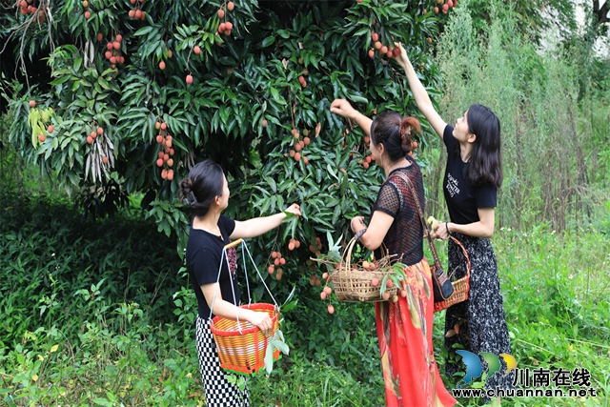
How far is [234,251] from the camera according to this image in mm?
2547

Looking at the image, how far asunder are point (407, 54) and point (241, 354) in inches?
77.2

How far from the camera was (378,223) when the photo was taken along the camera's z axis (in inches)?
99.0

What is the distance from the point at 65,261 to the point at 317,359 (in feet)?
6.40

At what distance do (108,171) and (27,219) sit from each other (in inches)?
80.3

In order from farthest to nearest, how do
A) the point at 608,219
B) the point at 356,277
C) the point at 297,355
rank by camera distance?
the point at 608,219 → the point at 297,355 → the point at 356,277

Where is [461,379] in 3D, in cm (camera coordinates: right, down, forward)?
(86, 97, 335)

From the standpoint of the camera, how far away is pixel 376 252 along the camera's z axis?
8.87 feet

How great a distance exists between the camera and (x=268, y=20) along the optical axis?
10.8ft

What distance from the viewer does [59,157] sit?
3.09 metres

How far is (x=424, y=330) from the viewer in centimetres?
268

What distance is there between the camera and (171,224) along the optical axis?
127 inches

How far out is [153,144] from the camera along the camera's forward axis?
3.17 meters

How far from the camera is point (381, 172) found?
325 cm

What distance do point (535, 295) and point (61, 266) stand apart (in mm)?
3307

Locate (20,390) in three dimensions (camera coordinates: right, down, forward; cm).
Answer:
(-128, 84, 275)

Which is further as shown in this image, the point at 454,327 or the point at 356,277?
the point at 454,327

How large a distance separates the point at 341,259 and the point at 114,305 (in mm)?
2121

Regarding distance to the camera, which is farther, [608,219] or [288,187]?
[608,219]

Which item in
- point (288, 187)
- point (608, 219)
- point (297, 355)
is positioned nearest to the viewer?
point (288, 187)

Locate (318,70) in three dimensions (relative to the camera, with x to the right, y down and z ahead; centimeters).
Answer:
(7, -69, 318)

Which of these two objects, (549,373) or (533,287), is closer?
(549,373)

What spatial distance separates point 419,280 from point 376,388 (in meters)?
1.12
